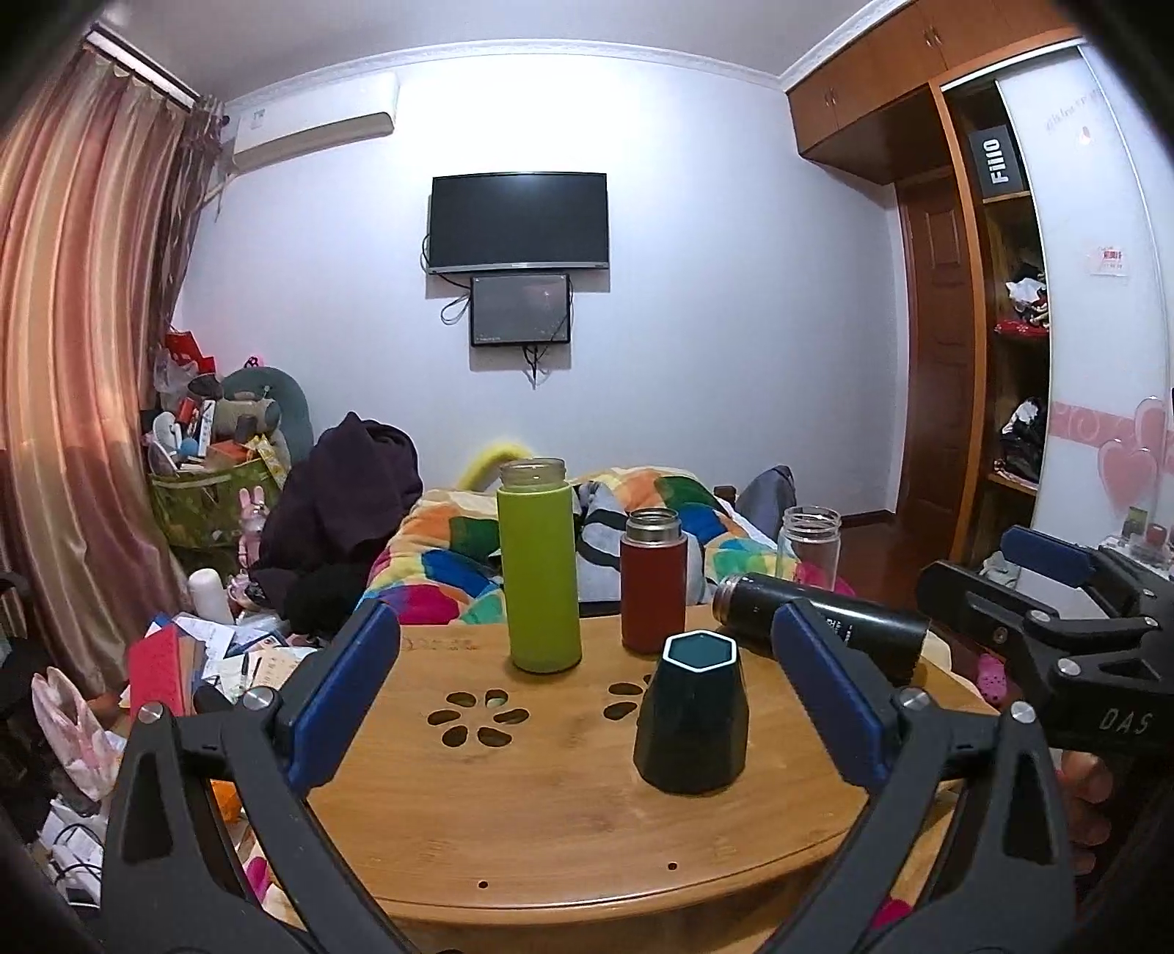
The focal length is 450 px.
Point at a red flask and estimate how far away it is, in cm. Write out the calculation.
Location: (654, 584)
Edge pixels: (621, 581), (687, 581)
Span in pixels = 687 - 621 = 66 px
True span ~ 6.1 cm
Distance from the camera = focal length * true span / span in pixels = 450 * 6.1 / 66 = 41.6 cm
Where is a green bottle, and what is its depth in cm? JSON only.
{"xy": [540, 569], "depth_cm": 35.6}
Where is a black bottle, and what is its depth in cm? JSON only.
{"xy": [871, 621], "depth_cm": 30.6}
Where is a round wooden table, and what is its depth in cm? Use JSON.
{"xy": [529, 815], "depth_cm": 21.1}
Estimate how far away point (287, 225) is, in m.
1.50
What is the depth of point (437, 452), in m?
1.86
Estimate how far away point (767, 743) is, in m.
0.26
